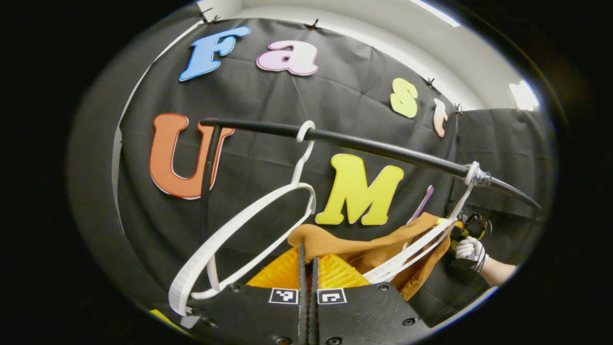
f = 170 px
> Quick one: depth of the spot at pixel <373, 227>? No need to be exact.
605 mm
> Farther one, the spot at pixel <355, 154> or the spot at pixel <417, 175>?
the spot at pixel <417, 175>
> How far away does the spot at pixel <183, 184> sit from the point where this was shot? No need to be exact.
408 mm
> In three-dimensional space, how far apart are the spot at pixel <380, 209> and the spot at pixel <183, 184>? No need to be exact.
724 mm
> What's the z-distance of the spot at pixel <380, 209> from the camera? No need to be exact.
590 mm
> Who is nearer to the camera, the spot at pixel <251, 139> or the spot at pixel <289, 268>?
the spot at pixel <289, 268>
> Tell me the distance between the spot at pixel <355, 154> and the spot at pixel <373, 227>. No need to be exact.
362 mm
